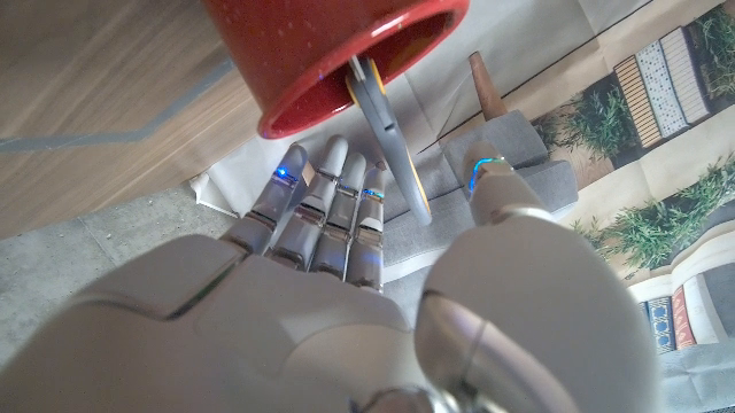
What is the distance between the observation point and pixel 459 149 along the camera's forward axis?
0.453 metres

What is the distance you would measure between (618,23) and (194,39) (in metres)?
0.512

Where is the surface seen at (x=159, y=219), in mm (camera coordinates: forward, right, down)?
(478, -394, 8)

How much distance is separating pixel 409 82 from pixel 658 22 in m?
0.341

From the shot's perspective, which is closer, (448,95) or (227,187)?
(448,95)

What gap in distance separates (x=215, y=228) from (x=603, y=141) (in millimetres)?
764

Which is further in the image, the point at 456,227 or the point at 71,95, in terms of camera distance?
the point at 456,227

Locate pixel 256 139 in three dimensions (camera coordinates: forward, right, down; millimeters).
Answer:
(507, -225, -139)

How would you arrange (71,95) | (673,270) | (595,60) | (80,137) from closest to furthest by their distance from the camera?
(71,95) → (80,137) → (595,60) → (673,270)

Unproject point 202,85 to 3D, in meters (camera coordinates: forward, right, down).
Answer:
(0.222, -0.145, -0.104)

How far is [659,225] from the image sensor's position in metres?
0.410

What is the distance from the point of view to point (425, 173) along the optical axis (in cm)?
48.1

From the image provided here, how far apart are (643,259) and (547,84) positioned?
1.052 feet

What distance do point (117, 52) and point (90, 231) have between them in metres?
0.364

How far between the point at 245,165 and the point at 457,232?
45.0cm

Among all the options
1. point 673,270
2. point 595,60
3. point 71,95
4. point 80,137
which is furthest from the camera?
point 673,270

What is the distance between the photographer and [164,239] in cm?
47.3

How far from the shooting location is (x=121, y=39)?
137 mm

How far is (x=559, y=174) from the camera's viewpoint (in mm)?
403

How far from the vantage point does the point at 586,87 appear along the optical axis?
374 millimetres

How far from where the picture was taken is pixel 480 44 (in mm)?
406

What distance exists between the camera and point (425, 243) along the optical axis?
1.692ft
